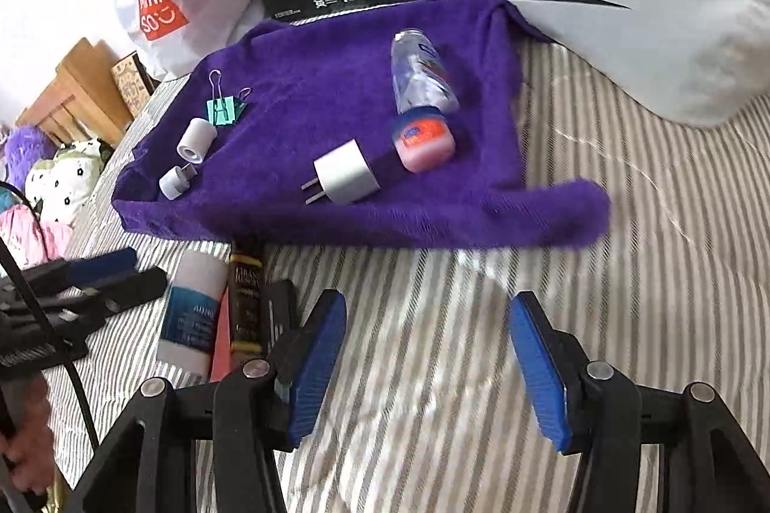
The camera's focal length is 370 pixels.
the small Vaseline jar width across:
3.3 cm
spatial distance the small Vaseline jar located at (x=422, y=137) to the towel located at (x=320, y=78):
15.0 cm
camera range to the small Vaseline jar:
20.9 cm
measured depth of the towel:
30.1 cm
